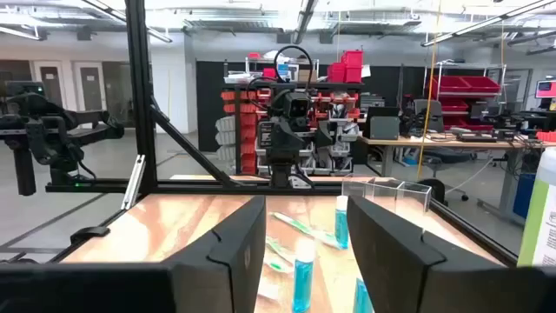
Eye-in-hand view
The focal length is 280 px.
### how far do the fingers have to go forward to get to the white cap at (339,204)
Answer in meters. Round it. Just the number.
0.33

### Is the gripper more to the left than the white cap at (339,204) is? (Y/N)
Y

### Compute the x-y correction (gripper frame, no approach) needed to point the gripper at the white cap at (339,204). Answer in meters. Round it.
right: 0.09 and down: 0.19

